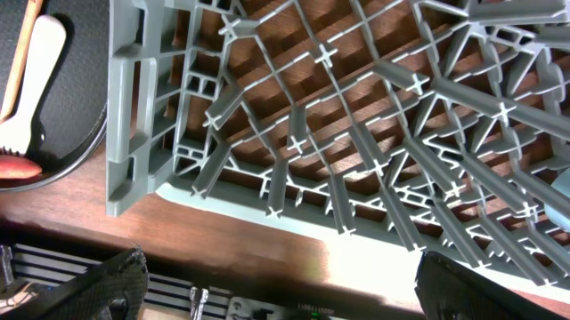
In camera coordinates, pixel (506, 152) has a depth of 26.8 centimetres.
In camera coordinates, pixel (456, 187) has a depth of 18.2 centimetres.
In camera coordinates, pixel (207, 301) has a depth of 34.1 centimetres.
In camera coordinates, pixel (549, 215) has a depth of 26.4 centimetres.
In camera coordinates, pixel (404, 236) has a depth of 21.9 centimetres.
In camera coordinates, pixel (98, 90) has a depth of 26.0 centimetres.
